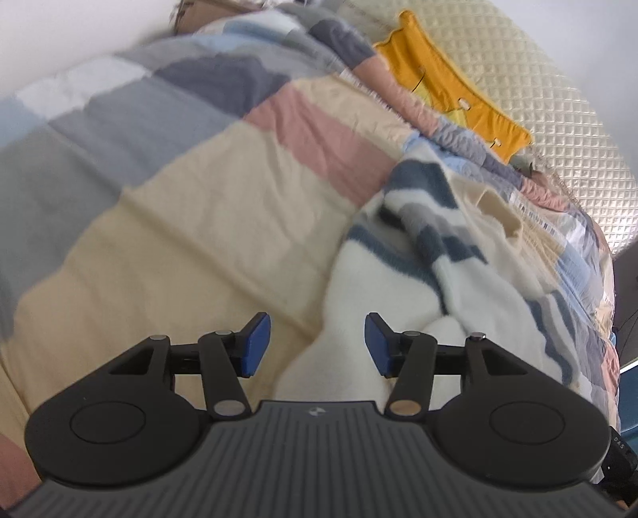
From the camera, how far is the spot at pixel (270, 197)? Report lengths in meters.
0.305 meters
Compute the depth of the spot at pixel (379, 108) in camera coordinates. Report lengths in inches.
24.3 inches
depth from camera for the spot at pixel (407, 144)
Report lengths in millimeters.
595 millimeters
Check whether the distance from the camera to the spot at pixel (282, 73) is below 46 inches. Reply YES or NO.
YES
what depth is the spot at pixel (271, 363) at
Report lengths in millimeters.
208 millimeters
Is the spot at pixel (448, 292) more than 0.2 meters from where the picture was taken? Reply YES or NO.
YES
